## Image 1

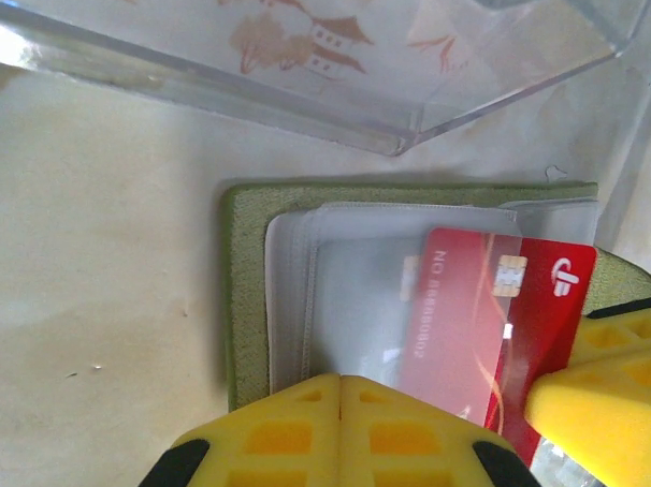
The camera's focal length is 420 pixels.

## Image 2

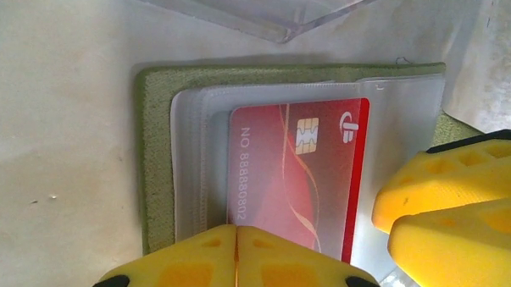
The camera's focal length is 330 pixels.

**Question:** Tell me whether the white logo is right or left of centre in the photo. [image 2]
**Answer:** right

